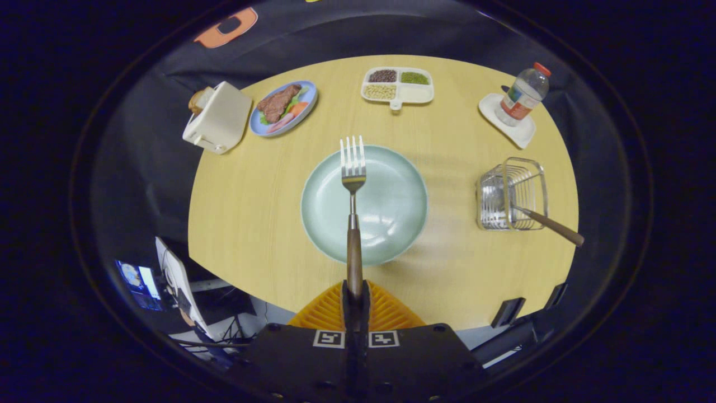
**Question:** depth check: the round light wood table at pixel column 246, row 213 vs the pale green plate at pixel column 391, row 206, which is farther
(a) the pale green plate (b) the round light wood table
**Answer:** b

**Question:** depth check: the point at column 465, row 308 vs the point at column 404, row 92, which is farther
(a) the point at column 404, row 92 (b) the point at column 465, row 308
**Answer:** a

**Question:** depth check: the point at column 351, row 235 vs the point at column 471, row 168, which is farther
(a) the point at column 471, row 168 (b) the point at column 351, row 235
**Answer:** a

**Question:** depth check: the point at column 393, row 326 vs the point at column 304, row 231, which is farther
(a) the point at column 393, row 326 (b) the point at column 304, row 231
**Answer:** b

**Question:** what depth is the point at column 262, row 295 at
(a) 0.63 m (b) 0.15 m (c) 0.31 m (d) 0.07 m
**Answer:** c

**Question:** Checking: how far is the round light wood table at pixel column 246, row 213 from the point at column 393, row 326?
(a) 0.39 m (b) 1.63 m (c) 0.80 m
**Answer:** a

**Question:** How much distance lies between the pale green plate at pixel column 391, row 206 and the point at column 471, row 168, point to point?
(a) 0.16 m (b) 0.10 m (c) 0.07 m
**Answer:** a

